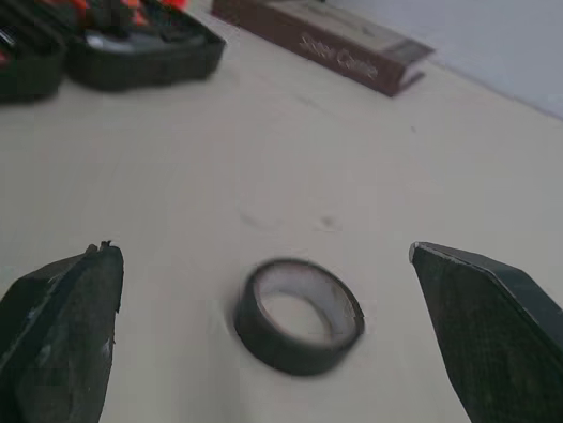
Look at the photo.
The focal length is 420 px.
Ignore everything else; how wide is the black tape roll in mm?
~49 millimeters

